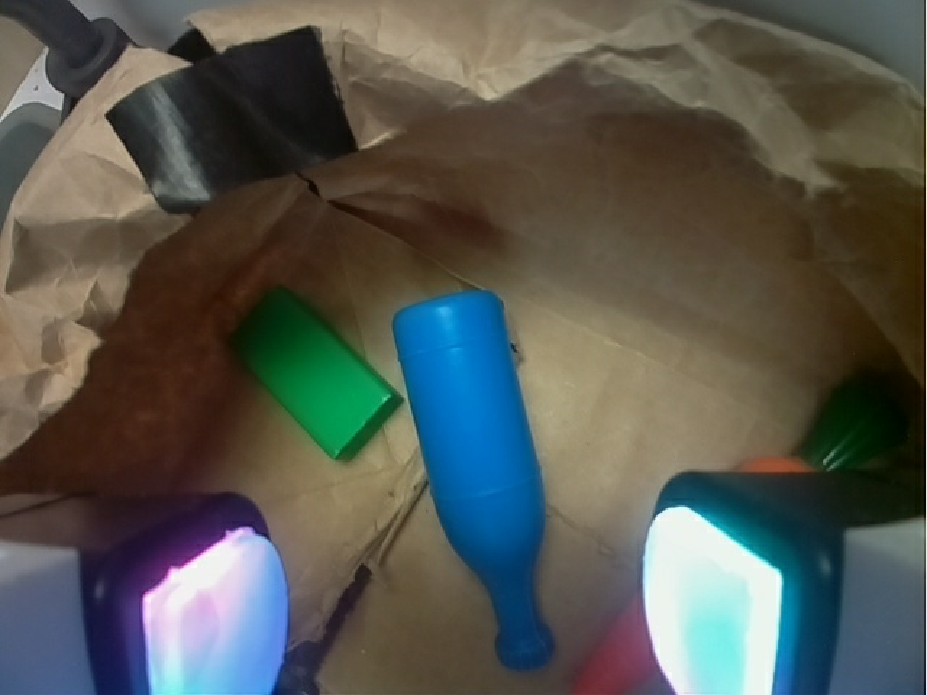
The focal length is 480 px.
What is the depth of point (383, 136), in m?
0.089
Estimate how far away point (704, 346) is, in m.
0.159
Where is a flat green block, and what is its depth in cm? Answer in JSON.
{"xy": [312, 368], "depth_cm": 16.3}
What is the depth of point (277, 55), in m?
0.077
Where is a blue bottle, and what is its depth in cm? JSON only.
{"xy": [478, 471], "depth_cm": 13.0}
